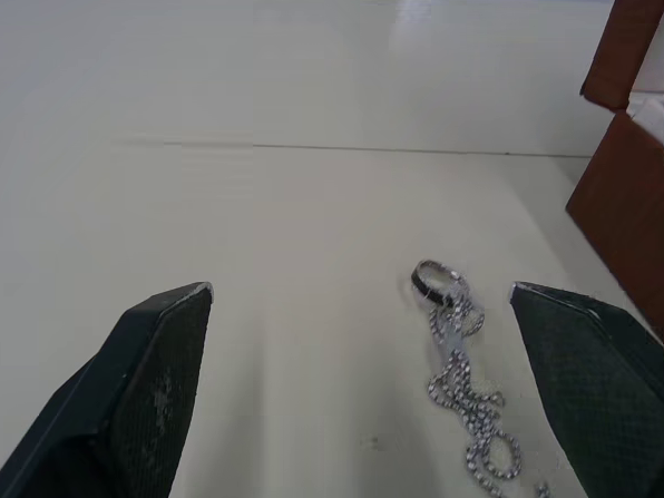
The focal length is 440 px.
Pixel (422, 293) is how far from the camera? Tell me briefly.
164 mm or so.
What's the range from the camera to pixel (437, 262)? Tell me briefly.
Around 178 mm.
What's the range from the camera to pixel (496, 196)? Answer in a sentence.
It's 223 mm away.
